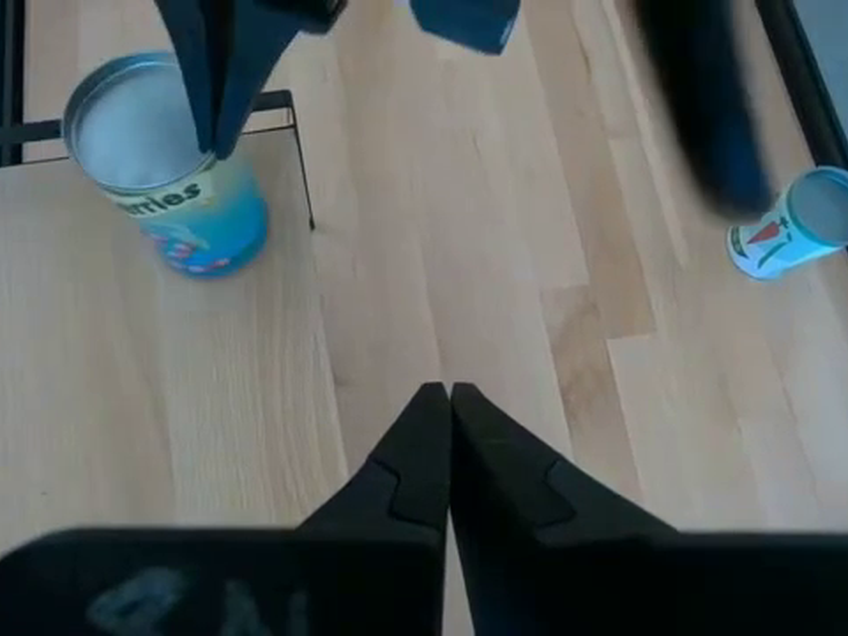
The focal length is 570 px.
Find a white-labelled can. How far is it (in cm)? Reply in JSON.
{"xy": [799, 223], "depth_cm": 42.9}
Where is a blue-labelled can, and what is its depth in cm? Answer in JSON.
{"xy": [168, 163], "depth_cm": 23.8}
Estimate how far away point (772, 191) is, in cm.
52.4
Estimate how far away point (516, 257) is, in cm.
49.6
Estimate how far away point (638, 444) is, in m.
0.460
